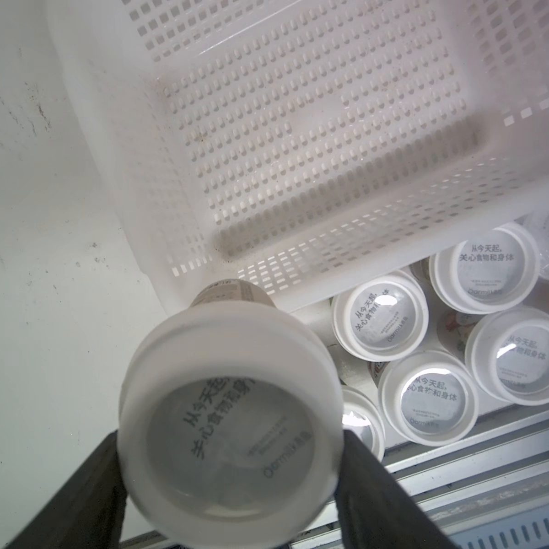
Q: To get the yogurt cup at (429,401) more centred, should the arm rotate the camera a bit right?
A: yes
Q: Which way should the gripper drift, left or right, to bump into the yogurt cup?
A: right
